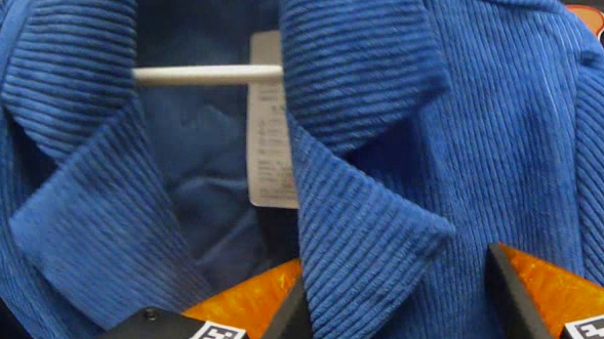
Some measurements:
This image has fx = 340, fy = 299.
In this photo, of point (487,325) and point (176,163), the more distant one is point (176,163).
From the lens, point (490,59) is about 118mm away.
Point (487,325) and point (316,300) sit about 82mm from each other.
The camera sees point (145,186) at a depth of 109mm.
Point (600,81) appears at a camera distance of 94mm.
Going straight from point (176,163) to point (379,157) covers 100mm.
